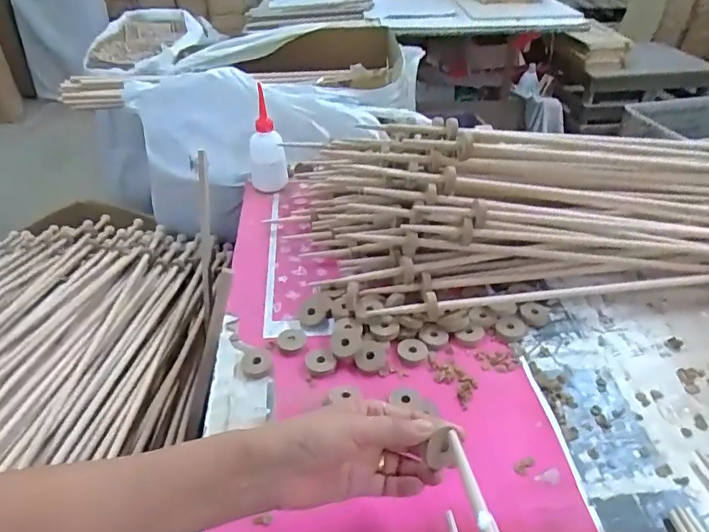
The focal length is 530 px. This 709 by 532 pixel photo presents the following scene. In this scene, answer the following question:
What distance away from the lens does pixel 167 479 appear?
34.5 cm

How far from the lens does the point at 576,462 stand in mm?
500

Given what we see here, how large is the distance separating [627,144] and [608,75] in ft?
5.256

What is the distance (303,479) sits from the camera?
1.239 ft

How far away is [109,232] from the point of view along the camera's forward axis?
106.0 cm

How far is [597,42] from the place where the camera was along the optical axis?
77.42 inches

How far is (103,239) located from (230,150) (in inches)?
12.34

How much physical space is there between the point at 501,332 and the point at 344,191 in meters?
0.293

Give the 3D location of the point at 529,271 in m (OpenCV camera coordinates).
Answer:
(0.222, 0.007, 0.668)

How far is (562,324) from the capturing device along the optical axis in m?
0.647

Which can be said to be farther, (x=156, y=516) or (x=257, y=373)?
(x=257, y=373)

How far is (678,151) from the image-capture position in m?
0.737

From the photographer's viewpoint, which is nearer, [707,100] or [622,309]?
[622,309]

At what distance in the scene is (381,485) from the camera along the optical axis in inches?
17.03

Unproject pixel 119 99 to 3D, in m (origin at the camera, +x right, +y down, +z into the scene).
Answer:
(-0.462, -0.328, 1.038)

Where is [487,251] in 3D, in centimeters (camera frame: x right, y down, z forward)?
(16.5, -1.8, 65.5)

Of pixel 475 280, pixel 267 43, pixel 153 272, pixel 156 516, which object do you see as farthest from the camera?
pixel 267 43

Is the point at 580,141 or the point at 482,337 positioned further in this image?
the point at 580,141

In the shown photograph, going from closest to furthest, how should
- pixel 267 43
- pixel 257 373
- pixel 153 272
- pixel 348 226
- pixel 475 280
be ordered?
pixel 257 373
pixel 475 280
pixel 348 226
pixel 153 272
pixel 267 43

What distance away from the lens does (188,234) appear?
1.040 metres

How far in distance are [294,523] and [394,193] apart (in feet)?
1.298

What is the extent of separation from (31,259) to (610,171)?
3.312 feet

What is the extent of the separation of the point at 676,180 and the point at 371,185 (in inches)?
16.43
